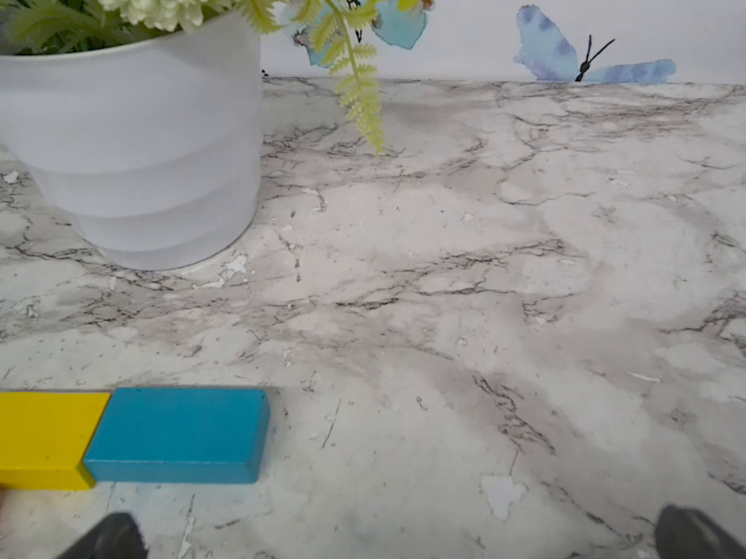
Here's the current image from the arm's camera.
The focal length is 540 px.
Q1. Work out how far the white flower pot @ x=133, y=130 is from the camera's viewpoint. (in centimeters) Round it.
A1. about 21 cm

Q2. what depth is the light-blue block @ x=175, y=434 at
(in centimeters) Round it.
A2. about 19 cm

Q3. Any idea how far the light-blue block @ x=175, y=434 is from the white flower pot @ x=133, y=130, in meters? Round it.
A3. about 0.11 m

